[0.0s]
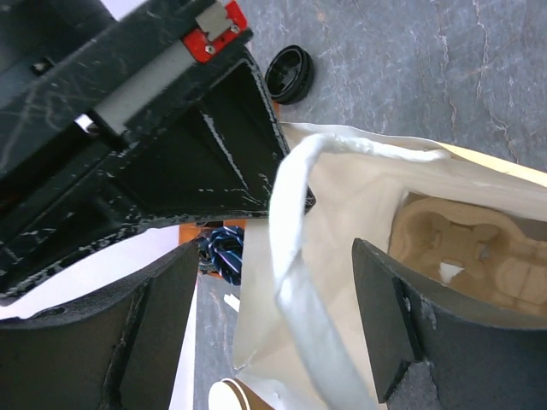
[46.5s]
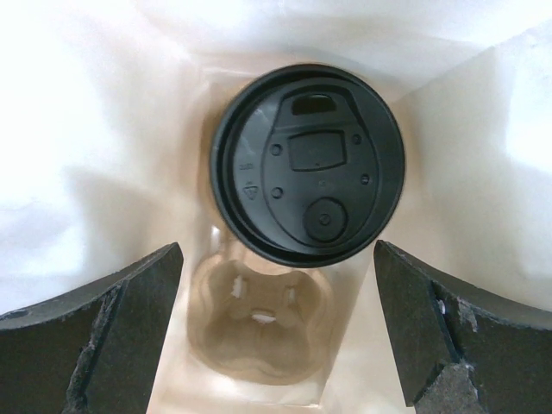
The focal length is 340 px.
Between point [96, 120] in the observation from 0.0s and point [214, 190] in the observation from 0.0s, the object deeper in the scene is point [214, 190] in the observation from 0.0s.
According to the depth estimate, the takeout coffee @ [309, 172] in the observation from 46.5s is 141 millimeters from the camera.
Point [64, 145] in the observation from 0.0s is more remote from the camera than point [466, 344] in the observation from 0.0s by 24 millimeters.
